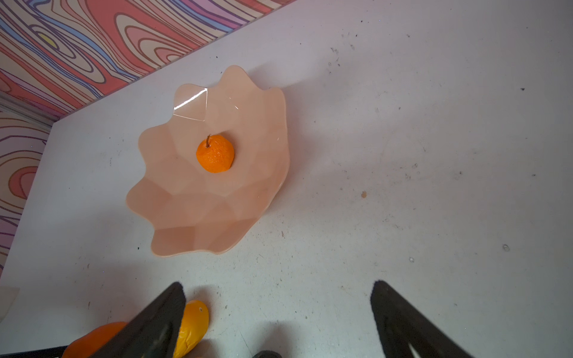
**If the fruit bowl near (x=201, y=208) moves right, does it get farther from the gripper? Reply YES or NO.**
NO

**Where is the small orange near (x=215, y=152) vertically in the frame compared to the fruit bowl near (x=201, y=208), up or down?**
Up

**Do your fingertips sit left of the small orange near (x=215, y=152)? Reply YES or NO.**
NO

